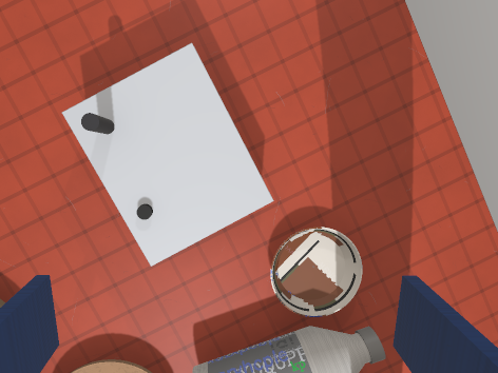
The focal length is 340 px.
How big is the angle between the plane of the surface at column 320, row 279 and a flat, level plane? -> about 0°
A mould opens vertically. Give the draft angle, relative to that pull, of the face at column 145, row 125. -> about 90°
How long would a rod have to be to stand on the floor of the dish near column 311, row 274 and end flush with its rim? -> about 1.5 centimetres
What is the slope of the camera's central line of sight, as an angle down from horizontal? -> about 80°
